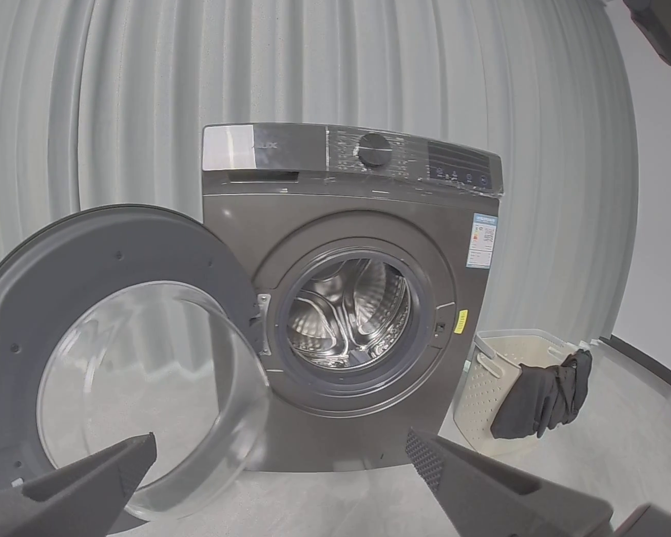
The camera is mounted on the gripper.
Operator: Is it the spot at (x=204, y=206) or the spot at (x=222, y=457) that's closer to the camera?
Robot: spot at (x=222, y=457)
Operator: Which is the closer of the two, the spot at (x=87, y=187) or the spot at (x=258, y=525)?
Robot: spot at (x=258, y=525)
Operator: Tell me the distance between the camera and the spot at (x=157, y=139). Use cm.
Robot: 80.6
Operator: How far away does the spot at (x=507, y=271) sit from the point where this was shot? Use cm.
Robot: 130.3
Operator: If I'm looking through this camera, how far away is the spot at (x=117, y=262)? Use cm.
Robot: 20.5
